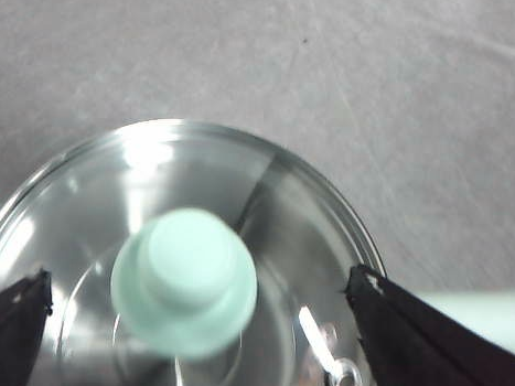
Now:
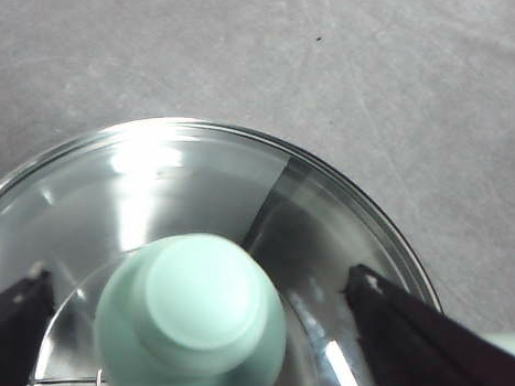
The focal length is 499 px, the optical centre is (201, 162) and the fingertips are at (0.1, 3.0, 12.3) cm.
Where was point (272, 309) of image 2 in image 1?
[245, 265]
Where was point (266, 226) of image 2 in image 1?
[255, 213]
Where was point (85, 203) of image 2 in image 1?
[102, 191]
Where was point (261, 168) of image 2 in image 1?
[249, 164]
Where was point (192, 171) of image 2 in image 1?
[188, 166]
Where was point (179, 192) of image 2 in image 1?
[178, 183]
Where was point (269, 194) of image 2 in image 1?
[256, 186]
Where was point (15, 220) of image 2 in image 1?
[50, 201]
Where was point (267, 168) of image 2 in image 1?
[254, 164]
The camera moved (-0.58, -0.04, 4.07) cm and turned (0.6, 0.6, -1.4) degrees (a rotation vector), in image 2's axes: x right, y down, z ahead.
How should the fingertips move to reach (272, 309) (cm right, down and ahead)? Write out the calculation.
In image 1: (245, 265)
Lens distortion: small
Without the rotation = (245, 265) rotated by (-0.6, -0.6, 1.4) degrees = (237, 271)
Parallax in y = 271 - 309 = -38 px
Pixels from centre = 271 - 162 = 109 px
Depth = (focal length · move down - pixels from centre · move ahead) / parallax = (499 · (-0.04) - 109 · 4.07) / (-38) = (-19.96 - 443.63) / (-38) = -463.59 / (-38) = 12.2 cm
Right of the camera = (x - centre x) · depth / focal length = (272 - 201) · 12.2 / 499 = 1.7 cm
Down from the camera = (y - centre y) · depth / focal length = (309 - 162) · 12.2 / 499 = 3.6 cm
From the fingertips = (right, down, depth) - fingertips = (1.7, 3.6, 12.2) - (0.1, 3.0, 12.3) = (1.6, 0.6, -0.1) cm
Between the fingers? yes
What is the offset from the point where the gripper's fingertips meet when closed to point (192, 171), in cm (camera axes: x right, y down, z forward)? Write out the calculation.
In image 1: (188, 166)
Lens distortion: small
Without the rotation = (188, 166) rotated by (-0.6, -0.6, 1.4) degrees = (183, 171)
Parallax in x = 183 - 192 = -9 px, too small to triangulate
Depth by eye ≈ 18.9 cm
Right of the camera = (x - centre x) · depth / focal length = (192 - 201) · 18.9 / 499 = -0.3 cm
Down from the camera = (y - centre y) · depth / focal length = (171 - 162) · 18.9 / 499 = 0.3 cm
From the fingertips = (right, down, depth) - fingertips = (-0.3, 0.3, 18.9) - (0.1, 3.0, 12.3) = (-0.4, -2.7, 6.6) cm
Between the fingers? no
